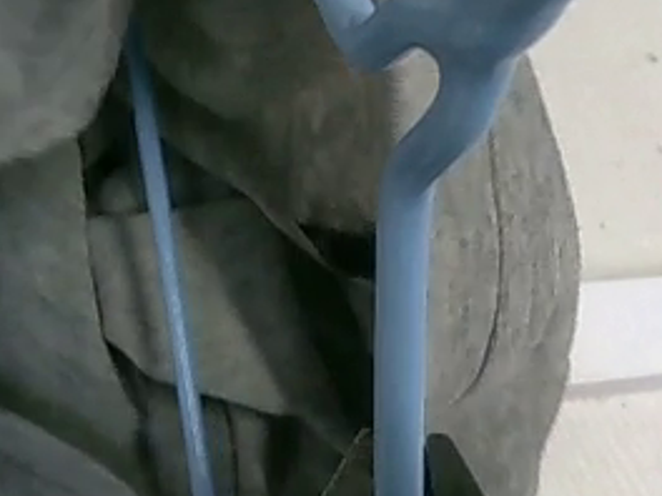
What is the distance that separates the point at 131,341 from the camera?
0.570 ft

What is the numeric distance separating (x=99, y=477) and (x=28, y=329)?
1.11 inches

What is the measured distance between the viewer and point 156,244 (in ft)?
0.577

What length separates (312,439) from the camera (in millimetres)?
186

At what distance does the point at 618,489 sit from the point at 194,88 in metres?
0.164

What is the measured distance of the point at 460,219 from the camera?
145 millimetres

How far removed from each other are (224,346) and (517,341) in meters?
0.053

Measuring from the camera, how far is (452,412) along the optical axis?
0.495 feet

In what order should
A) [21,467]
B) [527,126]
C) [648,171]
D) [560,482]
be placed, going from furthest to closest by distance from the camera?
[648,171] > [560,482] > [21,467] > [527,126]

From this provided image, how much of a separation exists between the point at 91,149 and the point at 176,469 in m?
0.061

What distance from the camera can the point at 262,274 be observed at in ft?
0.596

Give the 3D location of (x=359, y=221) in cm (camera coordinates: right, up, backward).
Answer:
(0.5, 0.4, -16.6)

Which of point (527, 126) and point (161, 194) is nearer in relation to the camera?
point (527, 126)

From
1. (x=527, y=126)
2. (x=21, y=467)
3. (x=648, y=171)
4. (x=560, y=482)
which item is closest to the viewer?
(x=527, y=126)

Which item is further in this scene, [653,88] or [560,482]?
[653,88]

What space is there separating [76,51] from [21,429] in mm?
64

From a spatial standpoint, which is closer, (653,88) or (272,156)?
(272,156)

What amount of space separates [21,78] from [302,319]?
63 mm

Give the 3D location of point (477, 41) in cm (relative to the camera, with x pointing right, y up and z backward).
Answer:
(1.2, 1.7, -8.3)

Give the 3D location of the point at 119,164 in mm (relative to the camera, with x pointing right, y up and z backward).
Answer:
(-39, 15, -186)

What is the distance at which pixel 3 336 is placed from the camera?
0.567ft

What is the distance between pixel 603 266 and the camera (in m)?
0.288

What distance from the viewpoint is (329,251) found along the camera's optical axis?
17.4 centimetres
